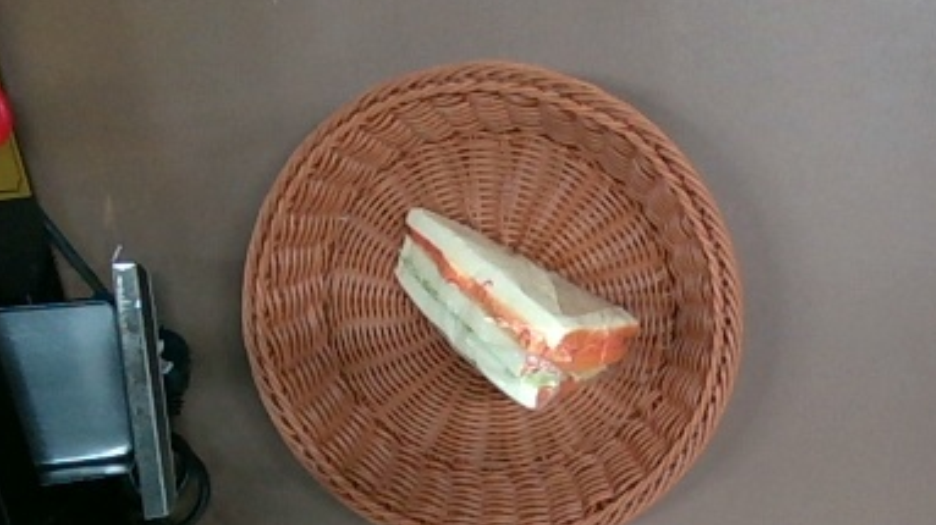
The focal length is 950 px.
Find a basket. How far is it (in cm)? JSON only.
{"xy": [345, 423], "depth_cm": 59.8}
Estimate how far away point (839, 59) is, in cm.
56.3
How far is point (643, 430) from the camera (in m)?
0.59
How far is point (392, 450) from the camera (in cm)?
61.0
